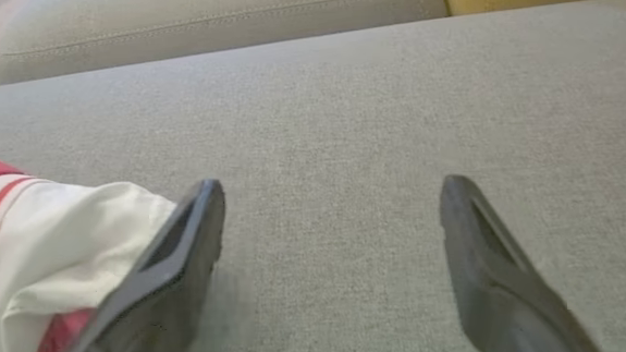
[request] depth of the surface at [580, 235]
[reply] It's 8.8 inches away.
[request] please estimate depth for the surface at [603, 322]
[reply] The depth is 7.7 inches.
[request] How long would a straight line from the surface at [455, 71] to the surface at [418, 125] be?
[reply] I get 2.6 inches.
